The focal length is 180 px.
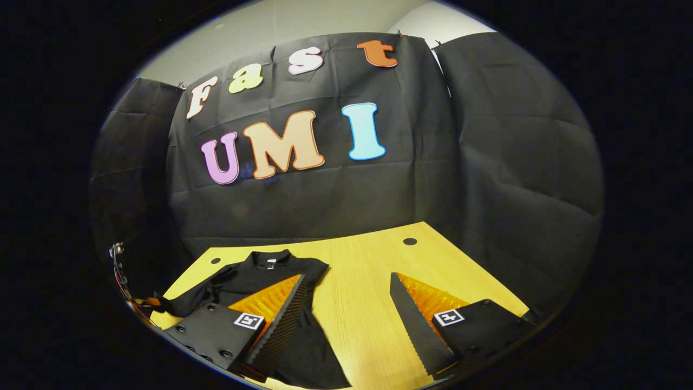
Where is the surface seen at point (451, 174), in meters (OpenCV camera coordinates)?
(0.545, -0.215, 0.771)

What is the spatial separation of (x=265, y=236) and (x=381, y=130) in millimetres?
817

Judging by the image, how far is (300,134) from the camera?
71.4 centimetres

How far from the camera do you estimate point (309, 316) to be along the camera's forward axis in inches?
13.54

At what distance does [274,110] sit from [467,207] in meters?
1.121

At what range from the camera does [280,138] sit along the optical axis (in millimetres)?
719

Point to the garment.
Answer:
(260, 276)

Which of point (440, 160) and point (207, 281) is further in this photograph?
point (440, 160)

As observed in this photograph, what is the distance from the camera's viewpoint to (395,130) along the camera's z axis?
705 millimetres

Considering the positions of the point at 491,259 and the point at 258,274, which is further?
the point at 491,259

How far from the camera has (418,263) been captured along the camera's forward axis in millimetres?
489

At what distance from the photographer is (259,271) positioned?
0.517 m

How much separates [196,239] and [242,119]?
2.879 feet

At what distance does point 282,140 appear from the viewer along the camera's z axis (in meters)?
0.721

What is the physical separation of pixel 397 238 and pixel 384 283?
262 millimetres

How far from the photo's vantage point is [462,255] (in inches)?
18.24

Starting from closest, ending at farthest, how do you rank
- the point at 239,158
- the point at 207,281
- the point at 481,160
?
the point at 207,281 < the point at 481,160 < the point at 239,158

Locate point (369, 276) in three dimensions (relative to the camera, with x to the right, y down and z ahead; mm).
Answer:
(74, 207, 475)

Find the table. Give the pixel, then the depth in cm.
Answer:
(368,265), 52.6 cm
